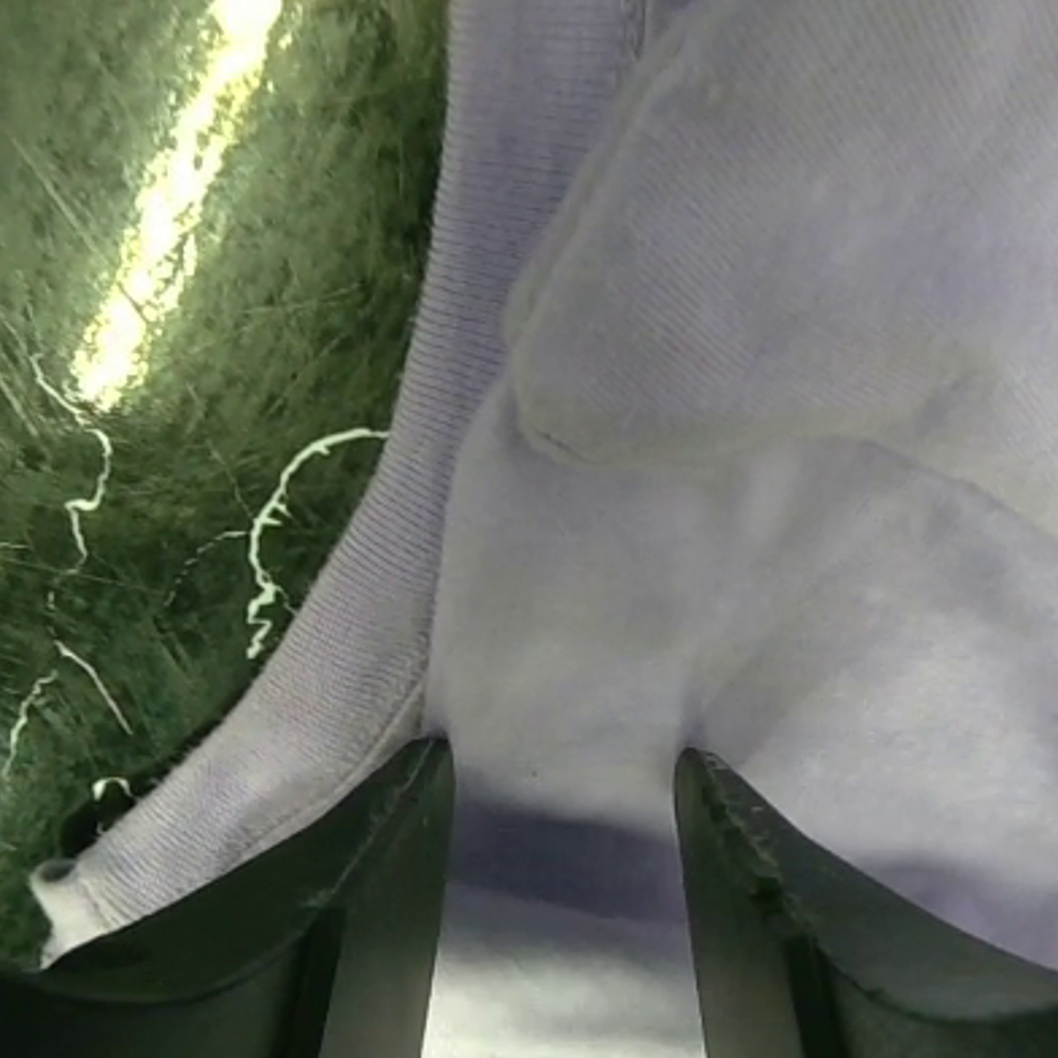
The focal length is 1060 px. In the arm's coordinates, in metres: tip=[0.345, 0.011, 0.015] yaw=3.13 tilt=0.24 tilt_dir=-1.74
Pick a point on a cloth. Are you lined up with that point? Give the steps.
Cloth: at (935, 443)
Spot straight below the gripper: (562, 771)
Offset right in the picture ≈ 0.043 m
Offset up in the picture ≈ 0.051 m
Picture right, in the arm's axes = (cos(yaw), sin(yaw)) = (cos(3.13), sin(3.13)) = (-1.000, 0.012)
Picture up, in the arm's axes = (-sin(yaw), cos(yaw)) = (-0.012, -1.000)
Move = offset right × picture right + offset up × picture up = 0.043 × (-1.000, 0.012) + 0.051 × (-0.012, -1.000) = (-0.044, -0.050) m
Target = tip + move = (0.345, 0.011) + (-0.044, -0.050) = (0.301, -0.039) m
Length of the move = √((-0.044)² + (-0.050)²) = 0.067 m
Lined up (within 0.02 m)? 0.067 ≥ 0.02, so no
